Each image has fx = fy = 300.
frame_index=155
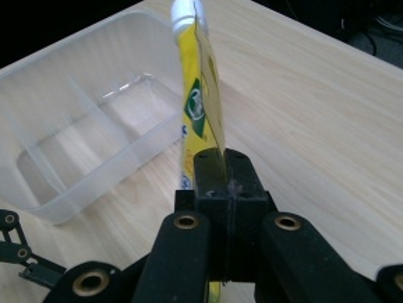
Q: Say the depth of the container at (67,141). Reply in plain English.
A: The container at (67,141) sits 0.363 metres from the camera.
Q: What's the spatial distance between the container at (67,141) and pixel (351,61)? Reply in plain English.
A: The actual distance between the container at (67,141) and pixel (351,61) is close to 0.385 metres.
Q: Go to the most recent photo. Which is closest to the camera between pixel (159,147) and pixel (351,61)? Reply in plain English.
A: Comparing pixel (159,147) with pixel (351,61), the nearer to the camera is pixel (159,147).
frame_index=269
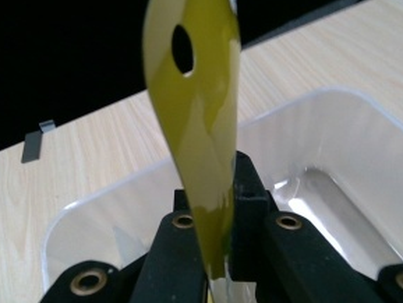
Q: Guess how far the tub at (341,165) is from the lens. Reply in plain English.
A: The tub at (341,165) lies at roughly 0.264 metres from the camera.
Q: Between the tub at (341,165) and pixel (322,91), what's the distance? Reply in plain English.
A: The distance separating the tub at (341,165) and pixel (322,91) is roughly 0.077 metres.
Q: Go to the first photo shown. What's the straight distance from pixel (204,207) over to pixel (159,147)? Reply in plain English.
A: The segment joining pixel (204,207) and pixel (159,147) has a length of 0.256 metres.
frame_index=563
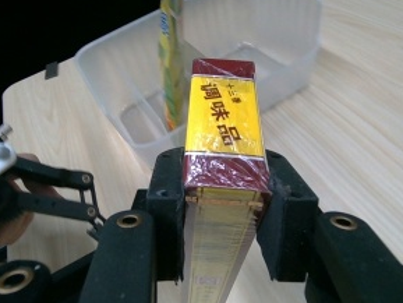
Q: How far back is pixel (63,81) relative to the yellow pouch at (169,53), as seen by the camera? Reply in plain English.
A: Pixel (63,81) is more remote from the camera than the yellow pouch at (169,53) by 0.231 metres.
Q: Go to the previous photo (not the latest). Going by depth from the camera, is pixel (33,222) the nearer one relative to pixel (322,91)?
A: No
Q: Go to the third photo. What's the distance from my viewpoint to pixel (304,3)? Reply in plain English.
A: Pixel (304,3) appears at a camera distance of 0.315 metres.
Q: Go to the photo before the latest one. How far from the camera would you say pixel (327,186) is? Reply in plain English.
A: From where the picture was taken, pixel (327,186) is about 0.274 metres away.
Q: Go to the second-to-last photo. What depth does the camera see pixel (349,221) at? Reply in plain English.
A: The camera is separated from pixel (349,221) by 0.255 metres.
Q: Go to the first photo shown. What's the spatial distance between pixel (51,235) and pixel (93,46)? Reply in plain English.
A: distance from pixel (51,235) to pixel (93,46) is roughly 0.217 metres
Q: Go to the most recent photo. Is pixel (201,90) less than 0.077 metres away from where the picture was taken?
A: No
